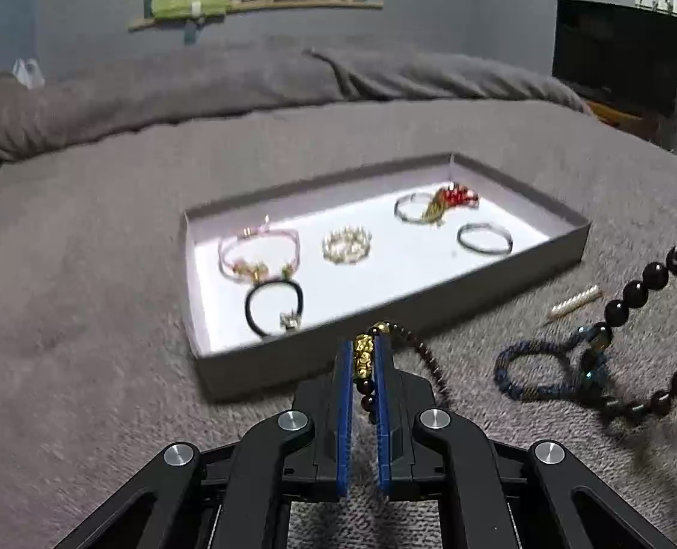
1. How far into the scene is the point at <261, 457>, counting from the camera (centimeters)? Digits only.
6.9
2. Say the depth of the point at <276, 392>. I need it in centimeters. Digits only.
18.5
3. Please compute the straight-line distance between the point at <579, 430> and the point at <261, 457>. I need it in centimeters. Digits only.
16.1
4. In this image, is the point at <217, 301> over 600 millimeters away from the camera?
No.
